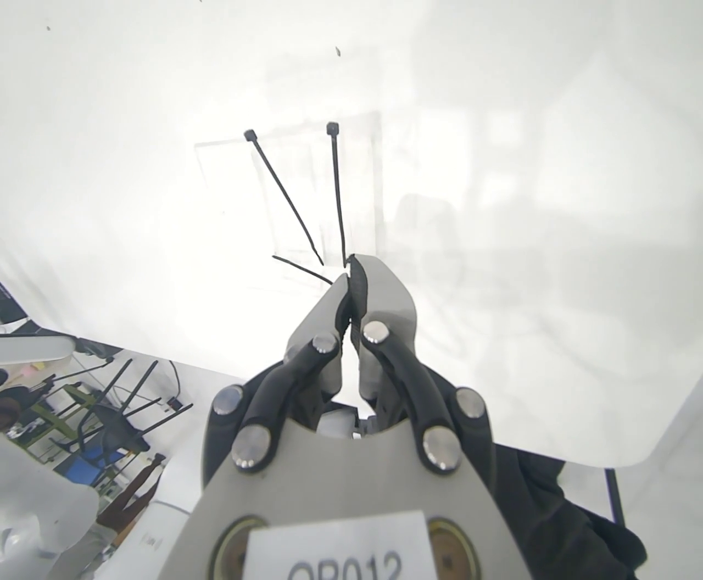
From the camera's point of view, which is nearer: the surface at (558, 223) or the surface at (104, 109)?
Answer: The surface at (558, 223)
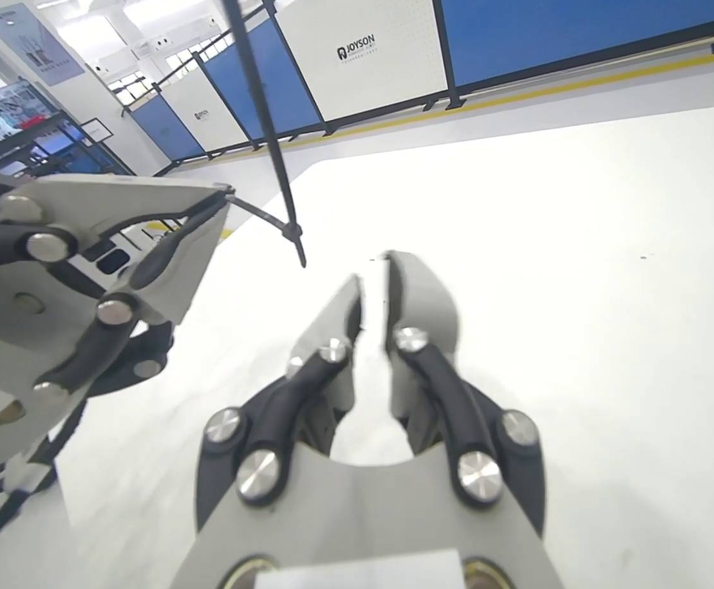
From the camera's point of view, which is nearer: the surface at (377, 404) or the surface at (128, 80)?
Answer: The surface at (377, 404)
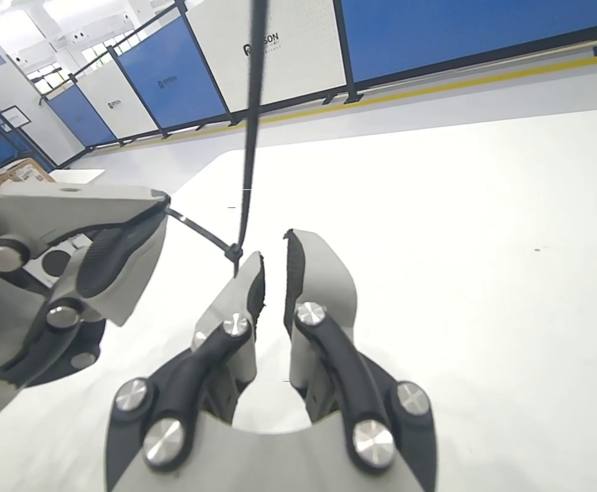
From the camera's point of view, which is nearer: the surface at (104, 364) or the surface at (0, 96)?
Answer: The surface at (104, 364)
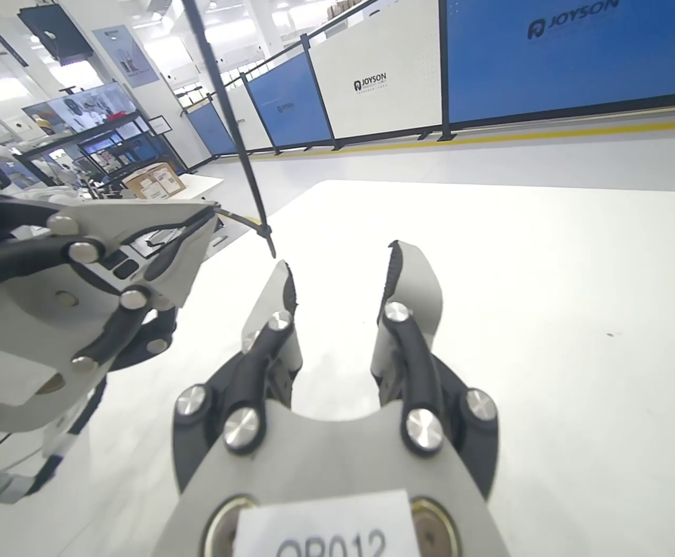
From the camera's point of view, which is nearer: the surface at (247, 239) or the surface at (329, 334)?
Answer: The surface at (329, 334)
